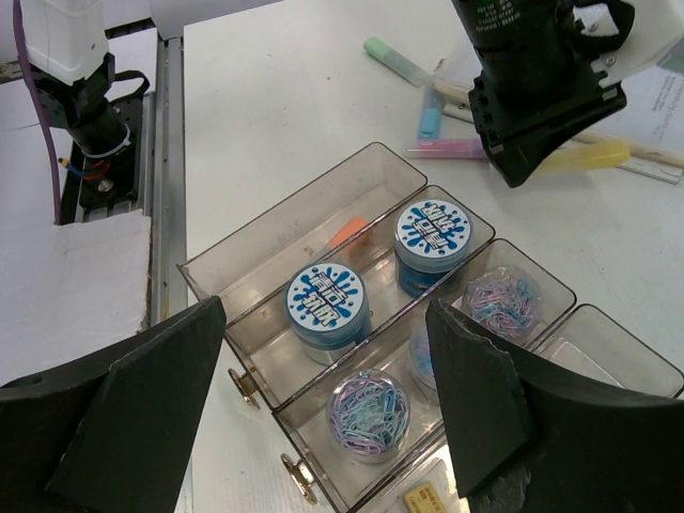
1. From this vantage point, how far off is the blue highlighter near (430, 111)?
[A] 496 millimetres [B] 251 millimetres
A
2. I need to know which is nearer the camera, the point at (344, 57) or the point at (50, 109).
[A] the point at (50, 109) [B] the point at (344, 57)
A
3. how far between the point at (558, 159) and the blue highlighter near (430, 111)
[A] 277 millimetres [B] 159 millimetres [C] 91 millimetres [D] 483 millimetres
B
4. Measure the straight-line distance from the point at (128, 378) to the green highlighter near (395, 62).
[A] 1138 millimetres [B] 406 millimetres [C] 807 millimetres [D] 572 millimetres
D
